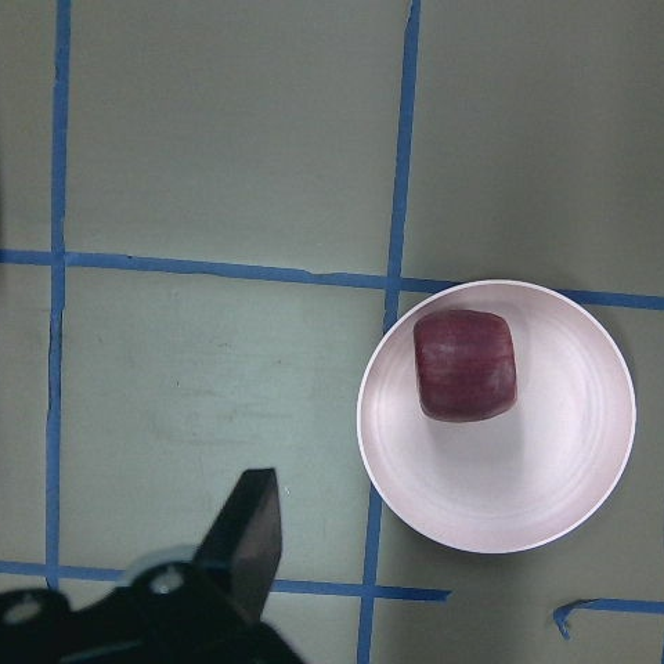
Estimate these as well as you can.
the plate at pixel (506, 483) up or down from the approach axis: Down.
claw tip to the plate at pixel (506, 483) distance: 0.332 metres.
